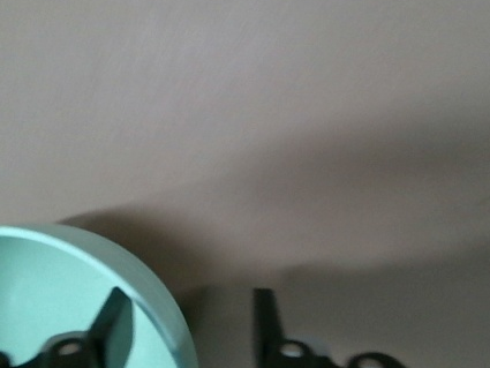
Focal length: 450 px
- sideways alignment to the green bowl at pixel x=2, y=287: Left 86 millimetres
- fingertips to the green bowl along approach axis: 31 millimetres
